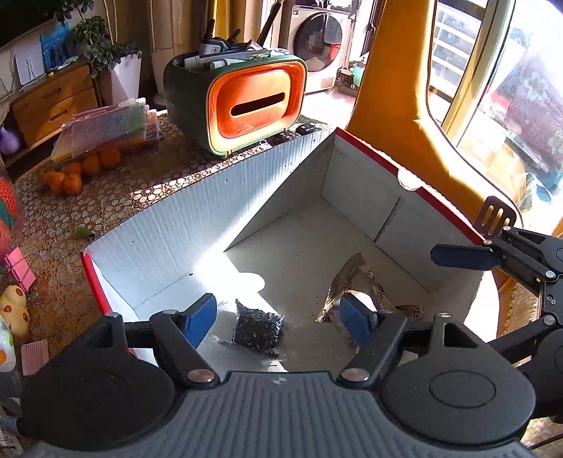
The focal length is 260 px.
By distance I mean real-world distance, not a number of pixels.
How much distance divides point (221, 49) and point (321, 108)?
1.572 metres

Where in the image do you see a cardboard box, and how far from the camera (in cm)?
[196,212], 21.8 cm

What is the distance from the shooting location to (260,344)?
0.687 ft

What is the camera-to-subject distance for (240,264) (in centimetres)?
28.1

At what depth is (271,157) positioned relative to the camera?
0.243m

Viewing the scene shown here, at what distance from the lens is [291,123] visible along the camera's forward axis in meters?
0.427

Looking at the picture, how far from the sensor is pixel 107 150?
34.9 centimetres

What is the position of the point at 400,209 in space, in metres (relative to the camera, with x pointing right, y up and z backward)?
(0.130, 0.026, -0.259)

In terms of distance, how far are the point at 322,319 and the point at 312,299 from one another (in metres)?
0.040

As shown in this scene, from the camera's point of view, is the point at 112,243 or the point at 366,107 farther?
the point at 366,107

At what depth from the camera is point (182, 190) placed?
7.60 inches

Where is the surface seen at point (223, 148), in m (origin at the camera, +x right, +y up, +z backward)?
(-0.078, 0.122, -0.358)

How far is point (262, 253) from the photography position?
291mm

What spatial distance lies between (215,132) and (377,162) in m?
0.212

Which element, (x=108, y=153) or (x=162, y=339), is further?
(x=108, y=153)

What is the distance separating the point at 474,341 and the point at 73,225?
42.4 centimetres

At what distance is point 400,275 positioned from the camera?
11.45 inches

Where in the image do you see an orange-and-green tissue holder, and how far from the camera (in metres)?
[253, 103], 0.346 metres

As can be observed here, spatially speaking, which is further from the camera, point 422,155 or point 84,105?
point 84,105
